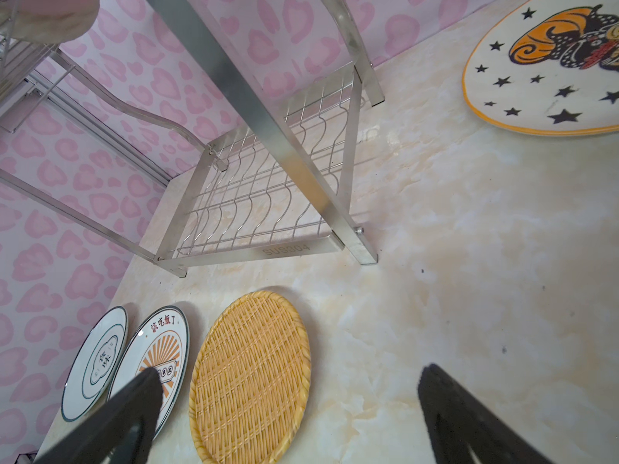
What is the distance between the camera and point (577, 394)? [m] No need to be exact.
0.18 metres
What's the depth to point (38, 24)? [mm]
206 millimetres
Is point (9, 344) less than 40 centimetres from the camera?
no
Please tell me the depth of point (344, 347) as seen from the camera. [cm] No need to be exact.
27 centimetres
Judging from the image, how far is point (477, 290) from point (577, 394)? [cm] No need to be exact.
8 centimetres
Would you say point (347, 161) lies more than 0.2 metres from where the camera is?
yes
